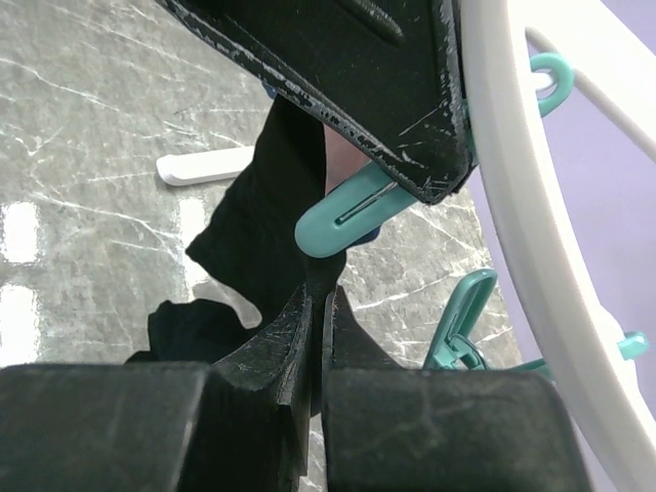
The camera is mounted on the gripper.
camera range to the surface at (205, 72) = 21.0in
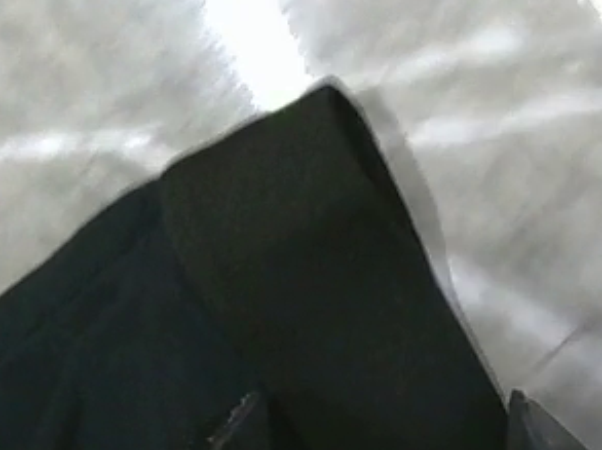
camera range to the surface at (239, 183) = 5.9in
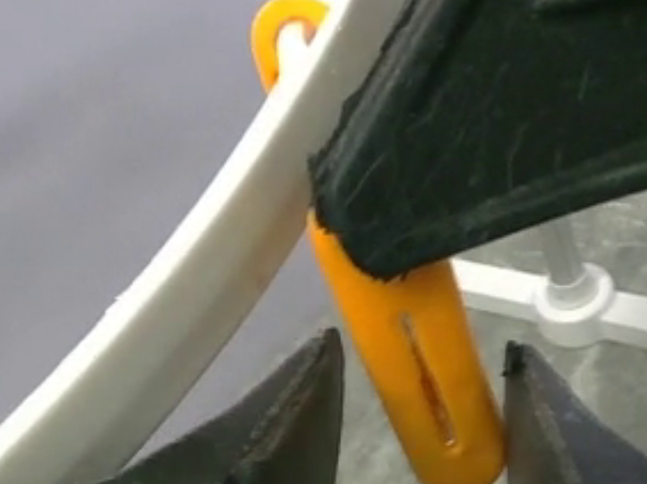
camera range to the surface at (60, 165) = 22.8in
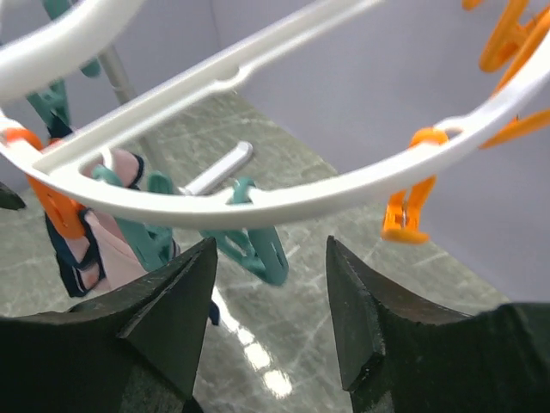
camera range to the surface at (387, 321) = 2.6in
